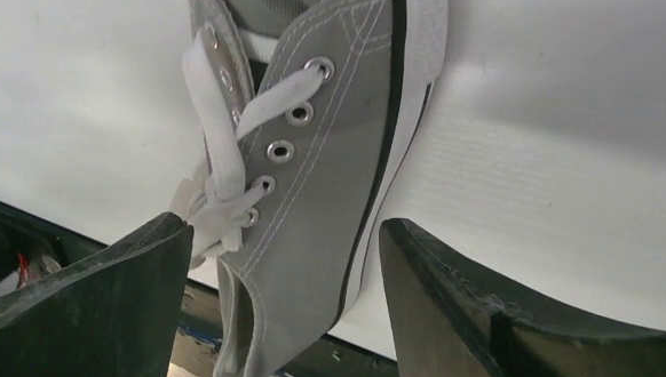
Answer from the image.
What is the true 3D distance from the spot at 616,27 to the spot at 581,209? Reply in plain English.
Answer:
~6.6 centimeters
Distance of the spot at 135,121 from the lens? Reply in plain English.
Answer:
28.5 centimeters.
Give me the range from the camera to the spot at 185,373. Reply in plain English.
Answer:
It's about 46.1 centimeters away.
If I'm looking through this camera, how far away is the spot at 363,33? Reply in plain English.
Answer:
14.1 centimeters.
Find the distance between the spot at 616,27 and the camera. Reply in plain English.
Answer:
Roughly 14.5 centimeters.
